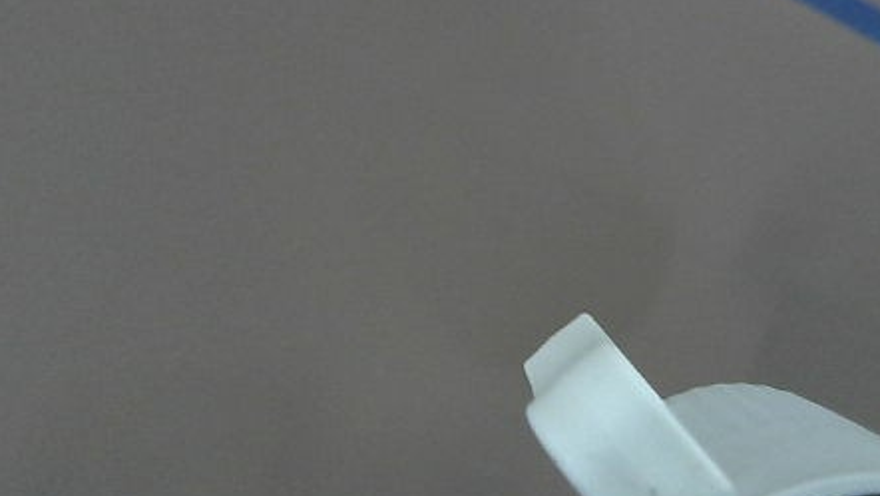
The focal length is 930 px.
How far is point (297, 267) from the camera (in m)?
0.27
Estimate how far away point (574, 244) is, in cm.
28.0
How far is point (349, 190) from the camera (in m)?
0.27
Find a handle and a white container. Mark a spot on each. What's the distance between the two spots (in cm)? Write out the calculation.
Handle: pixel (600, 421), depth: about 17.6 cm
White container: pixel (679, 477), depth: about 17.4 cm
Gap in the image plane: about 1.8 cm
Depth gap = 17.6 - 17.4 = 0.2 cm
Straight-line distance = sqrt(gap in the image plane^2 + depth gap^2) = sqrt(1.8^2 + 0.2^2) = 1.8 cm
